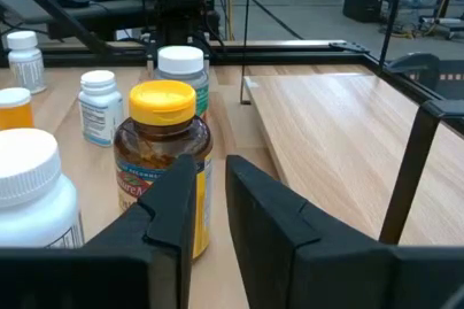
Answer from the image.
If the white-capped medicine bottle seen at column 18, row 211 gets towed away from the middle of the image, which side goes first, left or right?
left
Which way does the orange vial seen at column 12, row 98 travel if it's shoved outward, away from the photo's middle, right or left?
left
